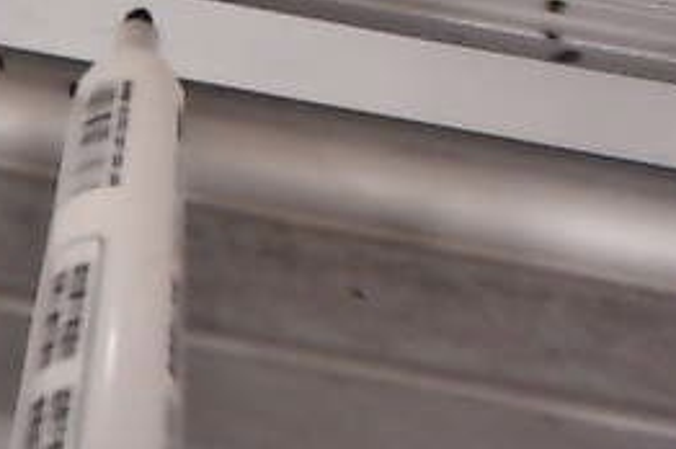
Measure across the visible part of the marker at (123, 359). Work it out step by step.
True size ≈ 1.4 cm
Edges: (28, 351), (179, 365)
Size in pixels = √((179 − 28)² + (365 − 351)²) = 152 px
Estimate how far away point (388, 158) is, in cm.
17.0
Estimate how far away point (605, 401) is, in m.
0.146
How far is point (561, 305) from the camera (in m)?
0.158
